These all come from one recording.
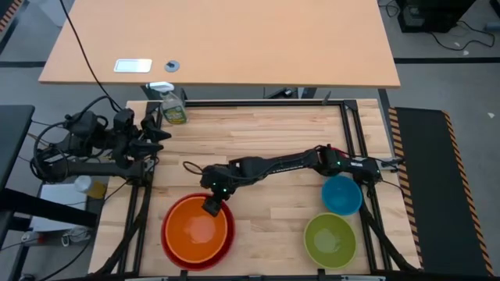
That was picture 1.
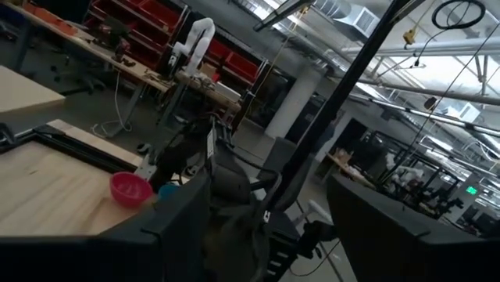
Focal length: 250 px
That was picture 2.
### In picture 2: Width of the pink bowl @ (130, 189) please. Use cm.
approx. 10.8 cm

